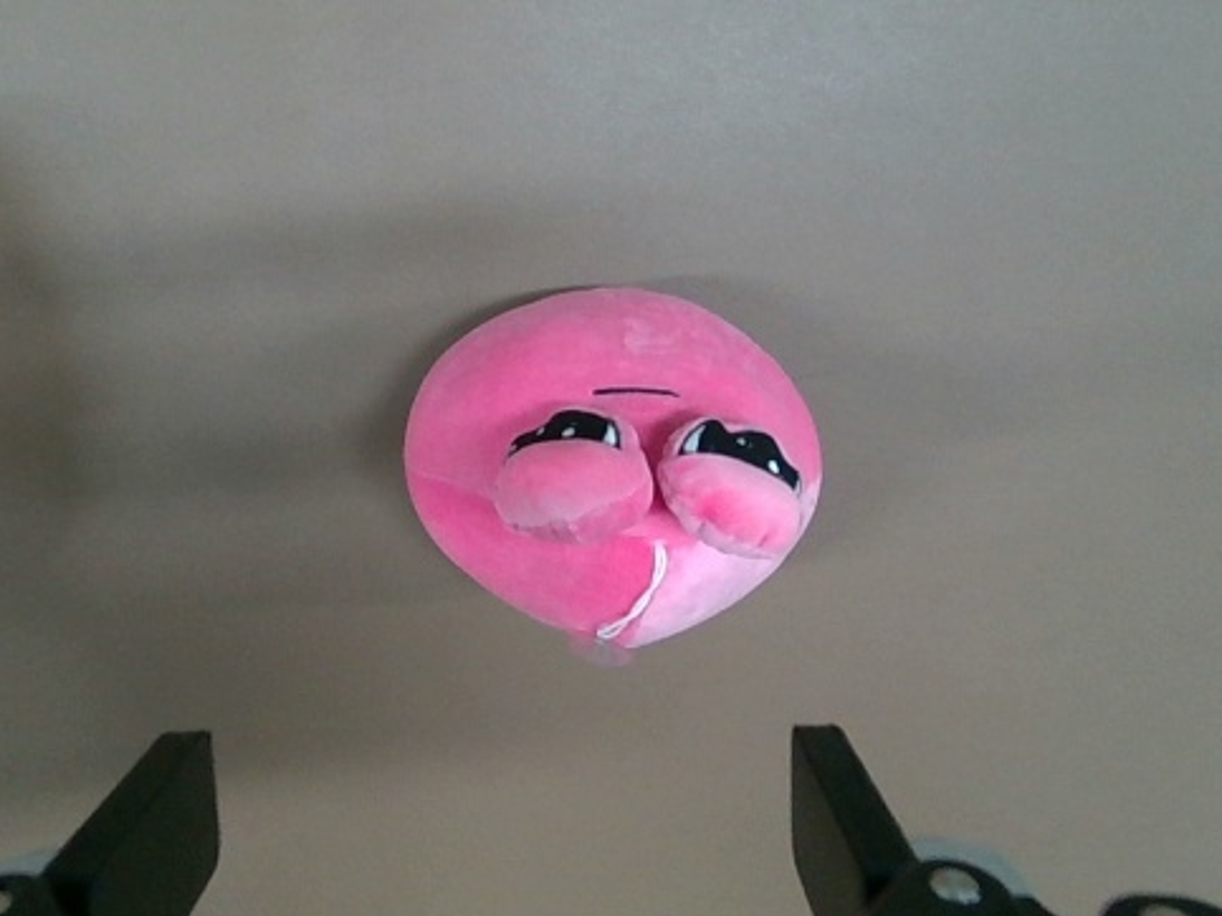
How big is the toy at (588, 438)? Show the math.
Real span ≈ 16.1 cm
Opposite edges: (471, 332), (753, 586)
Span in pixels = √((753 − 471)² + (586 − 332)²) = 380 px
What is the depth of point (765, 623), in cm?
54.1
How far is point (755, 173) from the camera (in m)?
0.48
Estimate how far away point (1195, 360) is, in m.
0.50
